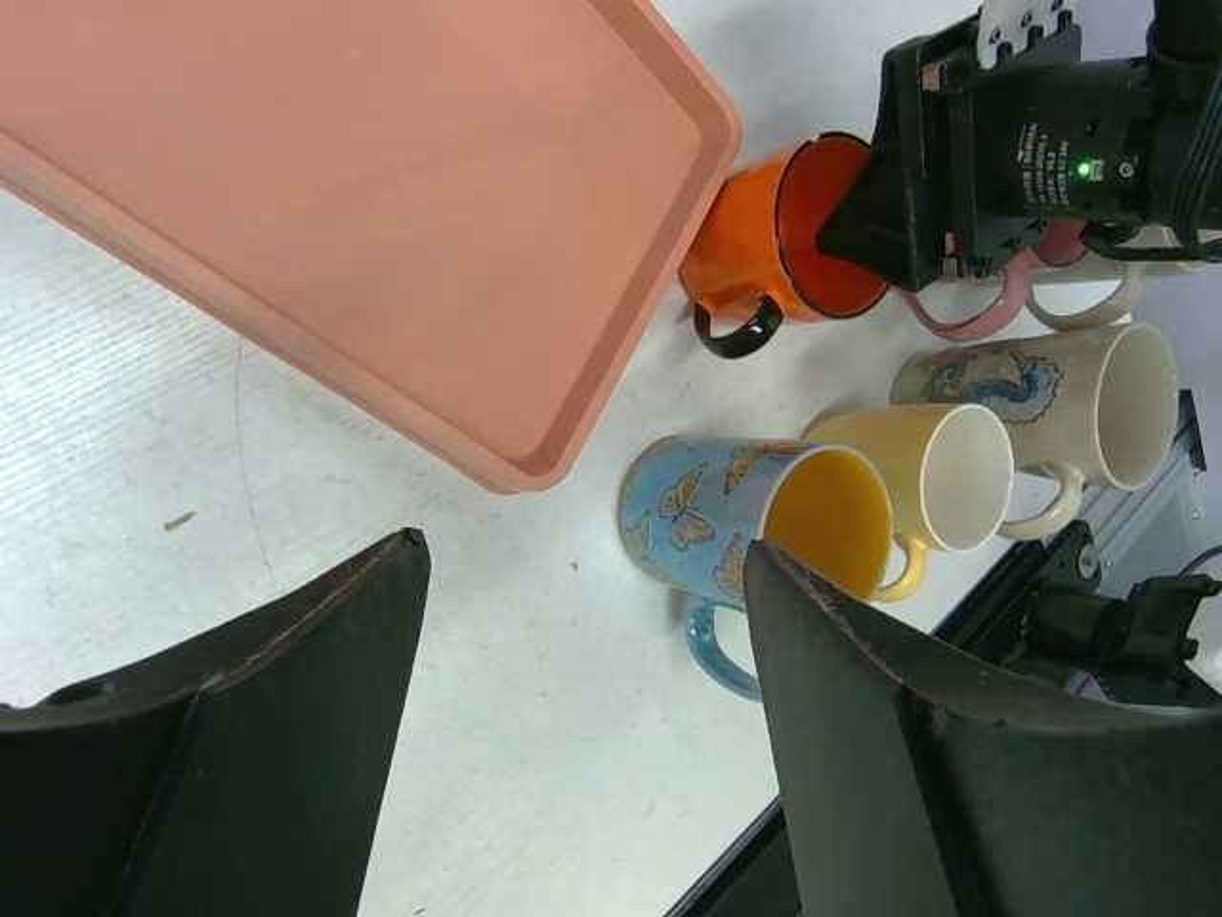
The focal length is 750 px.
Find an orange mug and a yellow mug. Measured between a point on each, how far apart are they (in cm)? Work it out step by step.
Orange mug: pixel (753, 268), depth ≈ 36.0 cm
Yellow mug: pixel (961, 501), depth ≈ 42.9 cm
Offset in the image plane ≈ 17.6 cm
Depth offset = 42.9 − 36.0 = 6.9 cm
Distance = √(offset in the image plane² + depth offset²) = √(17.6² + 6.9²) = 18.9 cm
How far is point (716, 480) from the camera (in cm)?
34.2
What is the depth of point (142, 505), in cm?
29.3
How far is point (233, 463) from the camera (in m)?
0.308
